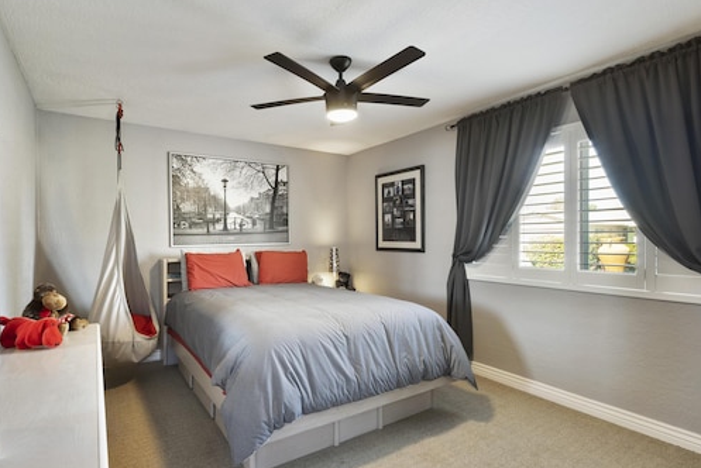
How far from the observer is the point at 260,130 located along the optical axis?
3.85 m

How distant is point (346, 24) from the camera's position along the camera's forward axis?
6.63 ft

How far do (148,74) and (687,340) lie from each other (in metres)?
3.78

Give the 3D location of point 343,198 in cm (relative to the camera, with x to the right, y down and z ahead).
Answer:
(-11, -48, 505)

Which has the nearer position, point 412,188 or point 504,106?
point 504,106

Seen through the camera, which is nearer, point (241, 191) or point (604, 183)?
point (604, 183)

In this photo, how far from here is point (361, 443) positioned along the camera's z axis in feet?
7.30

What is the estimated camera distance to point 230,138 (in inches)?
162

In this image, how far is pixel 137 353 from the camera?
2837mm

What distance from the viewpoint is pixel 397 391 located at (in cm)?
233

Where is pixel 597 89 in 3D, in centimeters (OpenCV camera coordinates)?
(162, -95, 260)

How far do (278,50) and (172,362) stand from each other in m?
3.05

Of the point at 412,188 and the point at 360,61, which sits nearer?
the point at 360,61

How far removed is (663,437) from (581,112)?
6.92 ft

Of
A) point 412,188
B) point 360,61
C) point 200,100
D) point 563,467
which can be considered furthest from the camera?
point 412,188

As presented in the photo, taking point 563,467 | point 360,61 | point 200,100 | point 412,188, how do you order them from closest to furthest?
point 563,467 < point 360,61 < point 200,100 < point 412,188

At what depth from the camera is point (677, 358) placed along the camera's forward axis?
2335 mm

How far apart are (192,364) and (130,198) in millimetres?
1821

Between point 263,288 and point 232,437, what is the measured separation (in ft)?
6.43

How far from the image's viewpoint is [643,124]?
2.39 meters

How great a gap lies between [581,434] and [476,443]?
70cm

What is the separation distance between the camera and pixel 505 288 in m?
3.24

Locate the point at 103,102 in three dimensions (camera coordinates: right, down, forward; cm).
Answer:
(-205, -109, 301)
